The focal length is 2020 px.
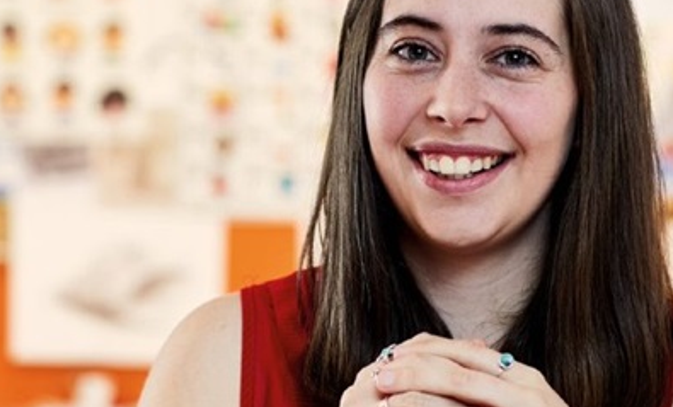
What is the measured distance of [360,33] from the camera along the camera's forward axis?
1.90 m

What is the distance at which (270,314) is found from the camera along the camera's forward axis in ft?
6.32

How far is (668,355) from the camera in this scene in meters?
1.88

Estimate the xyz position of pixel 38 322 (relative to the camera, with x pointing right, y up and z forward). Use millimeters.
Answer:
(-799, -320, 5385)

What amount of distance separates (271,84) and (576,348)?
12.6ft

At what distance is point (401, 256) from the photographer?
191 centimetres

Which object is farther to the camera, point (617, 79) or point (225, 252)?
point (225, 252)

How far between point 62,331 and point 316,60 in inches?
40.7

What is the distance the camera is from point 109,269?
5.44 metres

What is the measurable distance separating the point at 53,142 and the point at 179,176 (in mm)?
358

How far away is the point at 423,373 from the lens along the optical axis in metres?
1.44

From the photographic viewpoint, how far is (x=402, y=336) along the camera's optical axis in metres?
1.89

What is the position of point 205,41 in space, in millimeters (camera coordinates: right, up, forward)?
(-362, 447, 5574)

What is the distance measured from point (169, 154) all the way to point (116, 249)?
0.31 m

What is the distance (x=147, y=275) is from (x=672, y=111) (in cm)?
163

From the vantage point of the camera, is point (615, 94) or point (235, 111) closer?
point (615, 94)

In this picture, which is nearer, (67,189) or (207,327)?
(207,327)

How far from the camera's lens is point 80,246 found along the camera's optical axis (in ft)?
17.8

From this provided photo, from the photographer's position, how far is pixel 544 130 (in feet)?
5.88

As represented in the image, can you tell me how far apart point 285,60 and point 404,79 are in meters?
3.84

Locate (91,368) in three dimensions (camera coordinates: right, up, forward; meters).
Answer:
(-0.66, -0.45, 5.42)
